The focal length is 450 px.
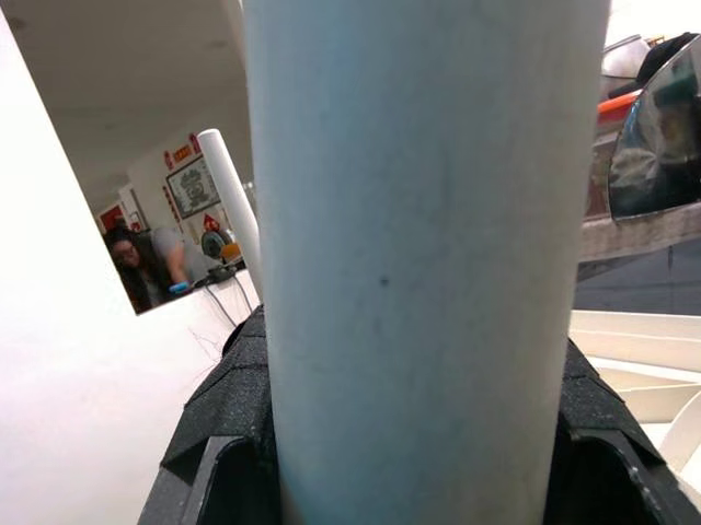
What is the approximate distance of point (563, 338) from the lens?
62 millimetres

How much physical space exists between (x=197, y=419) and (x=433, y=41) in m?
0.058

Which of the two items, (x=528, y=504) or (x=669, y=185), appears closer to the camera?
(x=528, y=504)

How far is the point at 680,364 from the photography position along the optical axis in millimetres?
429

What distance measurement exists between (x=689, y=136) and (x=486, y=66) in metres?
1.220

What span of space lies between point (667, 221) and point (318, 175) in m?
1.198

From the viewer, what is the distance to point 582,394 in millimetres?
70

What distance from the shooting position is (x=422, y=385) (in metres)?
0.055

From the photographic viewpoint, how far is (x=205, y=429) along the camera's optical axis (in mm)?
62

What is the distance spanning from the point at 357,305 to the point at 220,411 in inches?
1.10

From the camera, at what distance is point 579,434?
62 millimetres

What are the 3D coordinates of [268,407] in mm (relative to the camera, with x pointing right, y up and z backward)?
(-12, -22, -65)

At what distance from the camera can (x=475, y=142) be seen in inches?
1.96

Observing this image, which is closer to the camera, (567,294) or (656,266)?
(567,294)

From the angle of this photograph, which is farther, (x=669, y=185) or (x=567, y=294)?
(x=669, y=185)

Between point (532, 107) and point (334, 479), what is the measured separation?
2.01 inches

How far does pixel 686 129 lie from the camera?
38.72 inches

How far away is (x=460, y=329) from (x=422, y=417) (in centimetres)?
1.2

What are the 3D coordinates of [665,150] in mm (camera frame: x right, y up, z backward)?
(711, 245, -995)

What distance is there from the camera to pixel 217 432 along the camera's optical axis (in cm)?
6.1

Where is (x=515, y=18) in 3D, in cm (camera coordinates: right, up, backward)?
(1.8, 2.6, -4.8)
